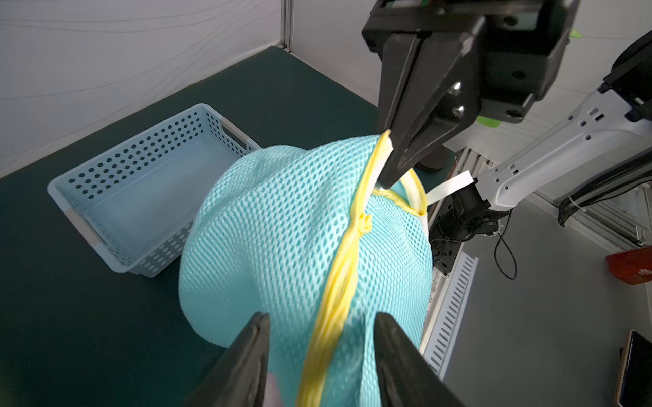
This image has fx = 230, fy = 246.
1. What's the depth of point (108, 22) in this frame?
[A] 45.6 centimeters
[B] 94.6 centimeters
A
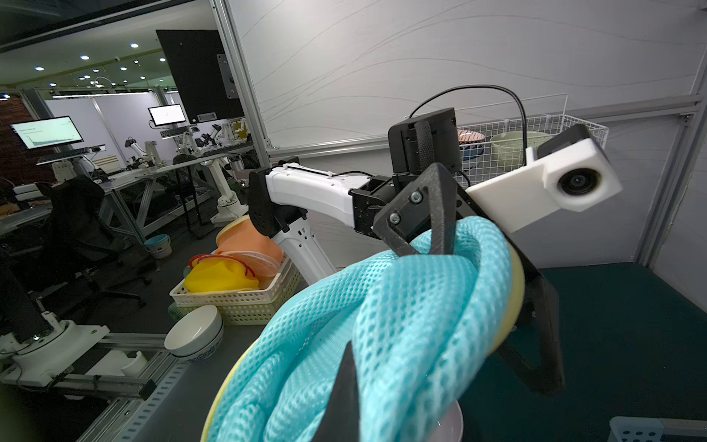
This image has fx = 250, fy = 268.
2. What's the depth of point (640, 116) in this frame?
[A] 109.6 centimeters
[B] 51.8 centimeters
B
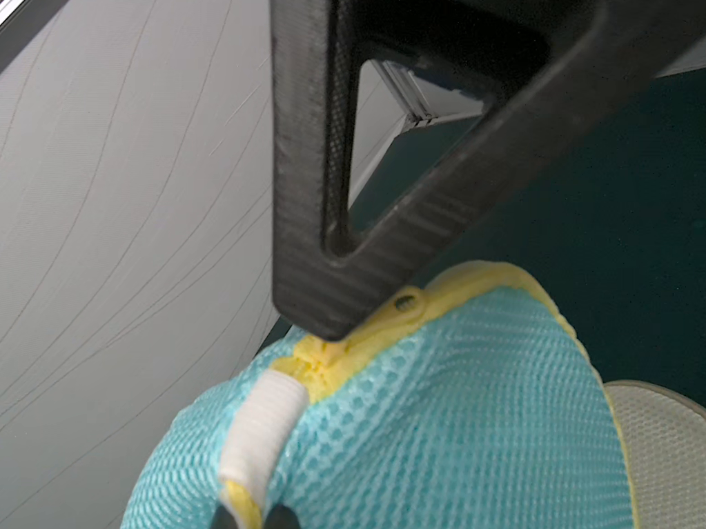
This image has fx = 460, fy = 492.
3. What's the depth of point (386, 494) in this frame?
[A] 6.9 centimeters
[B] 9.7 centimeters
B
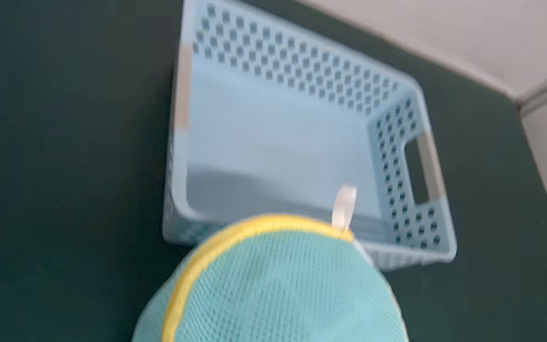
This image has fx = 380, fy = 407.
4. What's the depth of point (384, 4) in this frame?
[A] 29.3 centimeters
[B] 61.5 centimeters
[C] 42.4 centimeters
B
